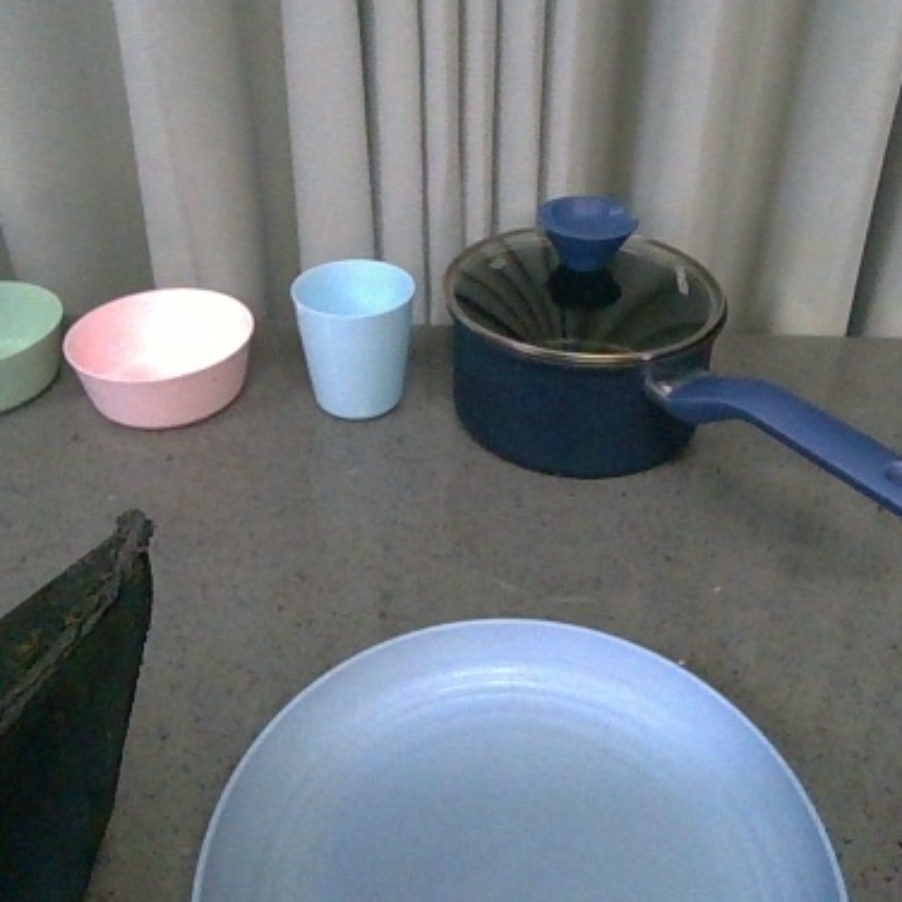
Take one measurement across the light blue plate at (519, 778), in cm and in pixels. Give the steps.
Physical size ≈ 20.4 cm
Opposite edges: (238, 764), (785, 764)
Size in the image = 785 − 238 = 547 px
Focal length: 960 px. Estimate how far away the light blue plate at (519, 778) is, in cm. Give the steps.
Depth = focal length × physical size / size in the image = 960 × 20.4 / 547 = 35.8 cm
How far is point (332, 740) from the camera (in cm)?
37.5
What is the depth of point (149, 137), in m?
0.63
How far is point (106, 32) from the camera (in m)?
0.63
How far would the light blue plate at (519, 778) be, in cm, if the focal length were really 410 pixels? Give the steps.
Depth = focal length × physical size / size in the image = 410 × 20.4 / 547 = 15.3 cm
